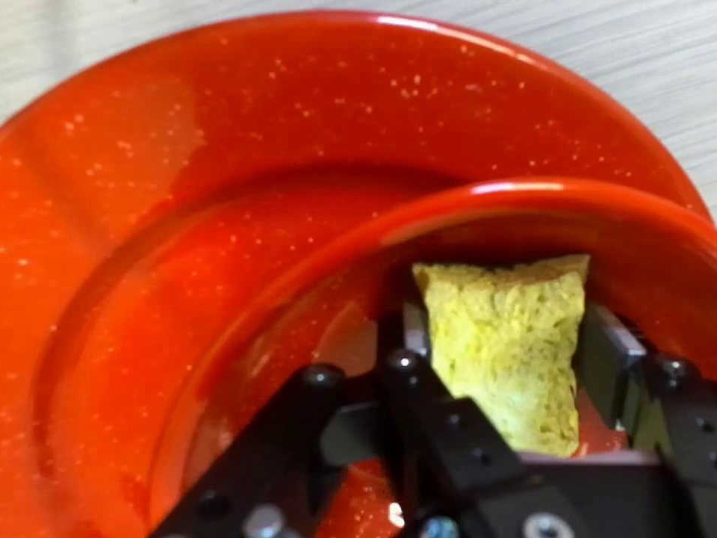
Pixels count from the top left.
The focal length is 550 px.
[request] I need to know which of point [190, 66] and the yellow-green sponge at [508, 351] is farther from the camera.
[reply] The yellow-green sponge at [508, 351].
[request] What distance is there between point [72, 243] and the red plate at [366, 90] (cm)? Round it.
[reply] ~8 centimetres.
[request] The red plate at [366, 90]: more than 20 centimetres from the lens or not?
[reply] No.
[request] Out of point [570, 366] and point [215, 480], which is closer in?
[reply] Point [215, 480].
[request] Is it the case that point [110, 118] is closer to the camera than point [143, 265]?
[reply] Yes.
[request] Tell me how far into the scene point [72, 243] sits, measured from the camera. Report lengths in cm. Round it.
[reply] ~15 centimetres.
[request] Can you tell how far point [228, 234] is from the camera (cm)? Round it.
[reply] ~15 centimetres.
